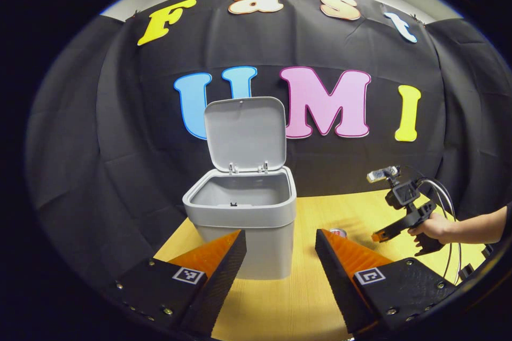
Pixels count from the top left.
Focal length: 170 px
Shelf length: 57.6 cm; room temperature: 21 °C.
**Teleop here, how wide is the lid at (245, 132) so I can set the jaws, in mm?**
196 millimetres

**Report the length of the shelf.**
57.6 cm

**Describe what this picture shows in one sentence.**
A fisheye view from a gripper shows an open grey bin on a wooden table, with a hand holding a black device on the right and colourful letters on a black cloth behind.

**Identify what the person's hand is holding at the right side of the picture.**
It is a black handheld device with cables and a small camera-like part on top.

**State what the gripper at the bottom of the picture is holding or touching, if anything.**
The gripper isn't holding anything; its jaws are open and empty.

**For this image, determine the depth of the bin at (241, 220). [mm]**
250 millimetres

